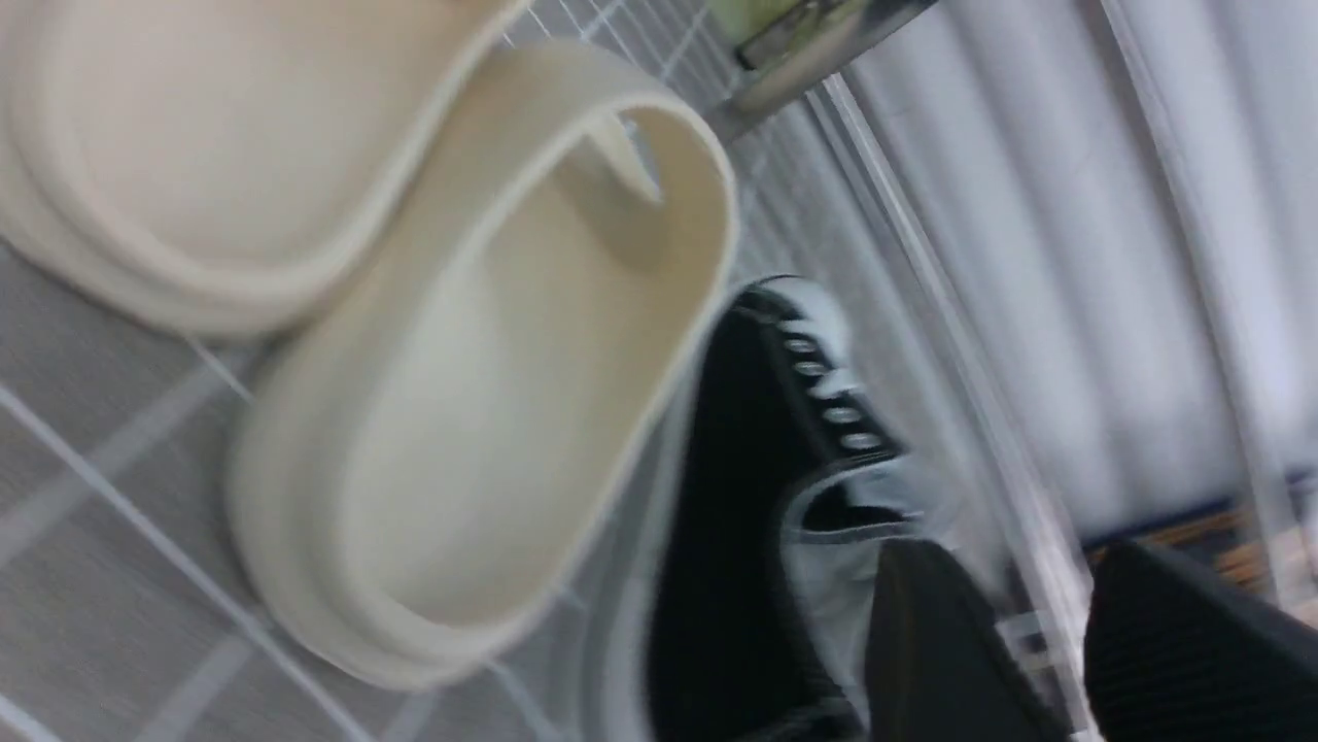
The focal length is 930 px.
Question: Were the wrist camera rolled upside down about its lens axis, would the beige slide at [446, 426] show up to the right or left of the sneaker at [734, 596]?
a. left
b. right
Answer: b

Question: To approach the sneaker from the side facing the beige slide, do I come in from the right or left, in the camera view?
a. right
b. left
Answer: b

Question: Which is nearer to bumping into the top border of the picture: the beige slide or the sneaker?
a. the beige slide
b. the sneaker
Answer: a

